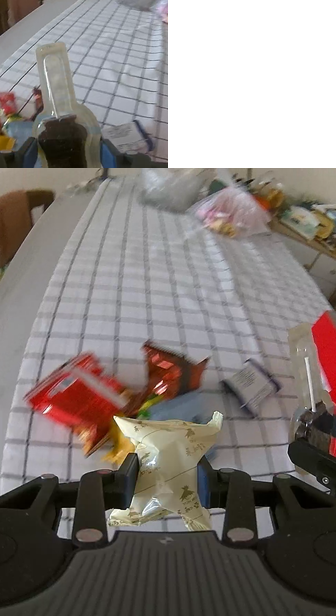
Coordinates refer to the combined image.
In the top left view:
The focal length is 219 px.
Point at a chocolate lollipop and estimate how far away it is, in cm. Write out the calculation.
Position in the image: (64, 147)
Edges: (44, 154), (85, 147)
Size in the image = √((85 − 44)² + (154 − 147)²) = 42 px
Physical size ≈ 2.7 cm
Depth = focal length × physical size ÷ size in the image = 219 × 2.7 ÷ 42 = 14.1 cm
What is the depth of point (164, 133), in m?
0.336
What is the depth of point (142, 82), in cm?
44.1
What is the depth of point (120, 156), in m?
0.099
